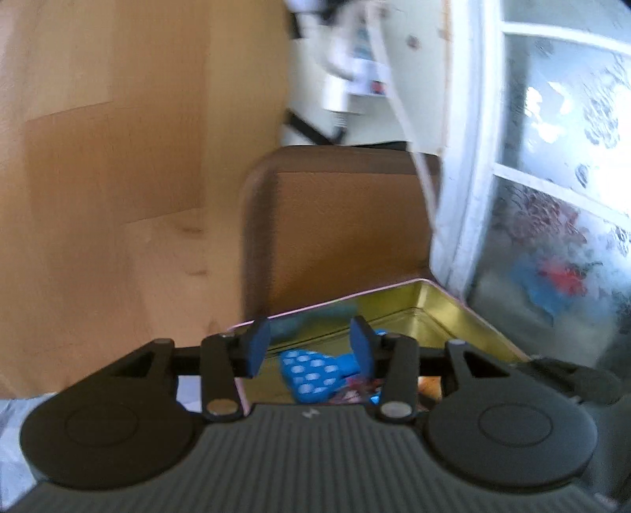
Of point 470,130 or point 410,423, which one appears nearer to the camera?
point 410,423

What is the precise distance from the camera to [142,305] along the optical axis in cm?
28.6

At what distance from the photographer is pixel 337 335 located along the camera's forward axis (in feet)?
1.227

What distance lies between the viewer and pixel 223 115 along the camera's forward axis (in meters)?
0.243

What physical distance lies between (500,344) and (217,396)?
38.3 centimetres

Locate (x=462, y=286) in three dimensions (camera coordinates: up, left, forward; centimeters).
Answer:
(-5.4, -32.8, 58.2)

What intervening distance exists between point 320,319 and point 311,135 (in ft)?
0.700

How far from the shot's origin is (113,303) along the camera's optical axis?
263 mm

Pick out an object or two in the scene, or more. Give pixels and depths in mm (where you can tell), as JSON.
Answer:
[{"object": "pink tin", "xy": [454, 304], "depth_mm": 404}, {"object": "wooden wall", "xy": [118, 158], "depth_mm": 208}, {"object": "window", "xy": [552, 158]}]

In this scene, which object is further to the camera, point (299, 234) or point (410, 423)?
point (299, 234)

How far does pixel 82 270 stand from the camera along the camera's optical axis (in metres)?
0.229

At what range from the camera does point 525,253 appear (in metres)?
0.463

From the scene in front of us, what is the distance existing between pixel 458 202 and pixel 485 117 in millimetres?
176

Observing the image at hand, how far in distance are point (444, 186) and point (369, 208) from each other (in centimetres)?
19.5

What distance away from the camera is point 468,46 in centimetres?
37.7

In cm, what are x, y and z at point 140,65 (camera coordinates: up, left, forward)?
(16.3, 14.0, 18.0)

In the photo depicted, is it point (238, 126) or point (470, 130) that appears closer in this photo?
point (238, 126)

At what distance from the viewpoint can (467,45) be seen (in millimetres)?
378
